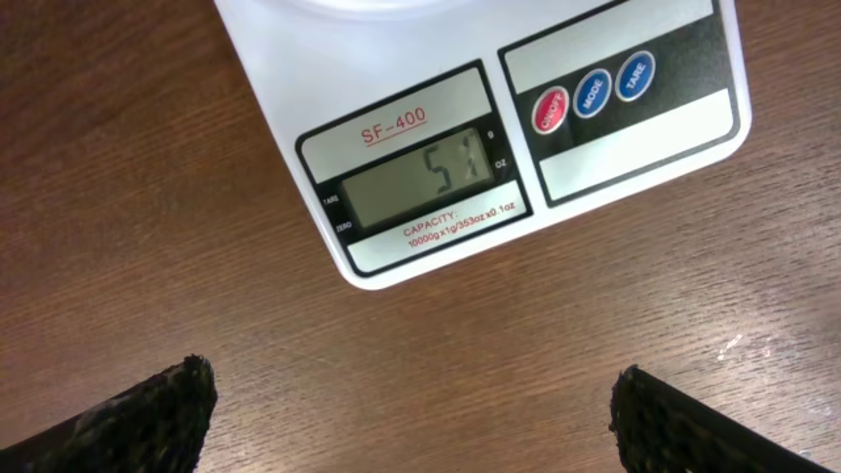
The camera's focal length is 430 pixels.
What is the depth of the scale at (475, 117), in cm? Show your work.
Actual span ≈ 15.9 cm
Edges: (279, 144), (739, 144)
Apparent span = 739 - 279 = 460 px
Depth = focal length × actual span / apparent span = 430 × 15.9 / 460 = 14.9 cm
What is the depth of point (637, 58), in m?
0.138
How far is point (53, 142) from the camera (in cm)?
17.3
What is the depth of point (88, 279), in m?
0.182
